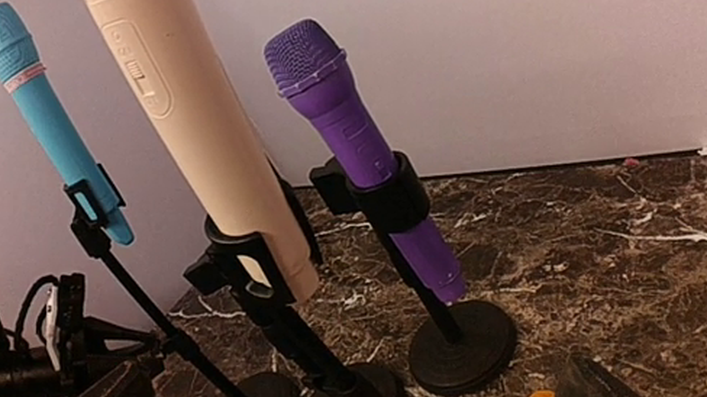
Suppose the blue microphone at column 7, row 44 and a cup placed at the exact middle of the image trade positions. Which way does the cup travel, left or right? left
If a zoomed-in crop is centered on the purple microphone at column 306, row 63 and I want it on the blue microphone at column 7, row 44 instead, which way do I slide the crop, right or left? left
